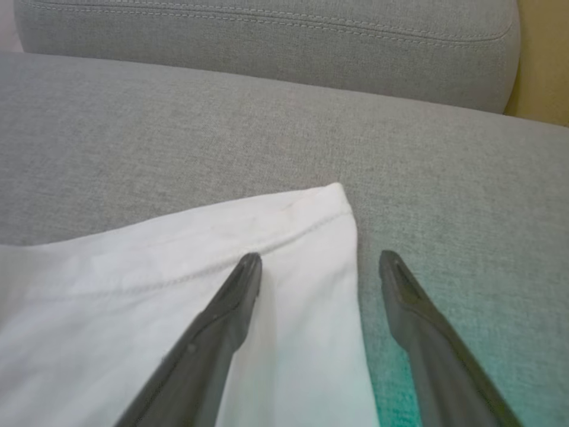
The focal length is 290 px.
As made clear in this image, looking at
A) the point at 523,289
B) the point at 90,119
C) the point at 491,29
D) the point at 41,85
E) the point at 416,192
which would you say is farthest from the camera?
the point at 491,29

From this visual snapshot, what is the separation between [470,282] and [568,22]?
0.331m

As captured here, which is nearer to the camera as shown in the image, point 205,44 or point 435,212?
point 435,212

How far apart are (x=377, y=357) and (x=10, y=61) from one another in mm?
276

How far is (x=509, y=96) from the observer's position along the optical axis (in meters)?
0.308

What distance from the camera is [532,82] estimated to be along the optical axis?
0.291 meters

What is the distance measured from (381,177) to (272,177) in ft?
0.157

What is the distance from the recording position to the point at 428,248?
104 mm

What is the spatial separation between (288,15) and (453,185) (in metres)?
0.234

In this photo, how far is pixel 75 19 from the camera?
31.6 cm

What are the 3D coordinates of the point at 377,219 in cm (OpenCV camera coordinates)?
(3.7, 0.2, 11.3)

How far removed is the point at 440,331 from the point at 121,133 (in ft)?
0.526

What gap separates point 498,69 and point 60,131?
35.0cm

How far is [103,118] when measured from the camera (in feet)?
0.525

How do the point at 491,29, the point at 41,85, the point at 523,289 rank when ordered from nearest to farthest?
the point at 523,289
the point at 41,85
the point at 491,29

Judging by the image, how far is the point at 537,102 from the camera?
28.5 cm

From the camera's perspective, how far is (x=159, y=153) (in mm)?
143

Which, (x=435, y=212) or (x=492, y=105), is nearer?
(x=435, y=212)

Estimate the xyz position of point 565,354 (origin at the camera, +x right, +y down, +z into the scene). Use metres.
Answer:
(0.094, 0.047, 0.083)

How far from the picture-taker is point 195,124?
153 millimetres

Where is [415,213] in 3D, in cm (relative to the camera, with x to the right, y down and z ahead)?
(5.3, 0.0, 11.4)

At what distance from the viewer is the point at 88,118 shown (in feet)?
0.529

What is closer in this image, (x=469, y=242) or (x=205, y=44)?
(x=469, y=242)
